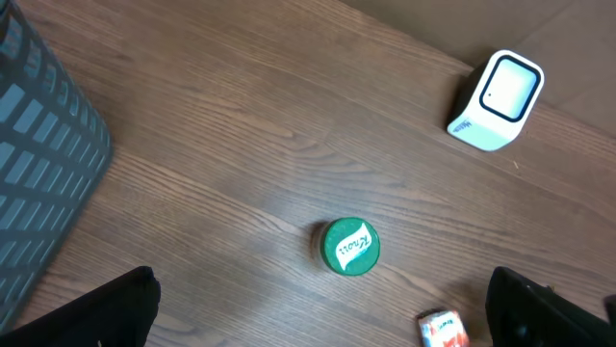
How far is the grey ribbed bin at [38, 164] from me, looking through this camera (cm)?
25.5 centimeters

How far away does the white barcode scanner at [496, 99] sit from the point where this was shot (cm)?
45.0 centimeters

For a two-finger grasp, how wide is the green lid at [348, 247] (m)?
0.068 meters

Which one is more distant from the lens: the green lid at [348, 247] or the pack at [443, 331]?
the pack

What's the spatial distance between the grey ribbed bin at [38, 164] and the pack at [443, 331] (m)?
0.479 meters

